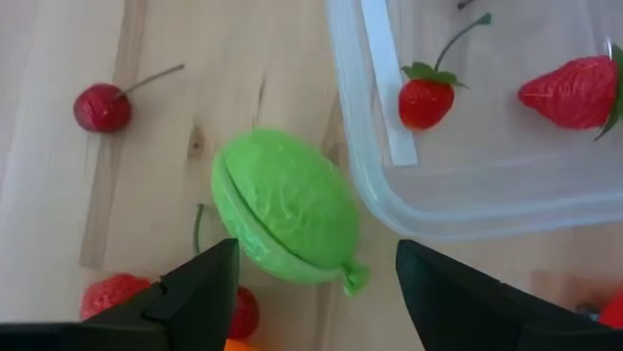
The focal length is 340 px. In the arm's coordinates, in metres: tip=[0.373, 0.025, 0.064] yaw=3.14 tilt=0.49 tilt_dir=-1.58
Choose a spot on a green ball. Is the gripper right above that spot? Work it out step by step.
Green ball: pixel (285, 220)
Going straight down, the gripper lands at: (316, 252)
Gap right in the image ≈ -0.011 m
Gap up in the image ≈ 0.011 m
Image right, in the arm's axes = (cos(yaw), sin(yaw)) = (cos(3.14), sin(3.14)) = (-1.000, 0.002)
Image up, in the arm's axes = (-sin(yaw), cos(yaw)) = (-0.002, -1.000)
Move = gap right × image right + gap up × image up = -0.011 × (-1.000, 0.002) + 0.011 × (-0.002, -1.000) = (0.011, -0.011) m
New position = tip + move = (0.373, 0.025) + (0.011, -0.011) = (0.384, 0.014) m
Distance to move = √(0.011² + (-0.011)²) = 0.016 m
Lined up (within 0.02 m)? 0.016 < 0.02, so yes
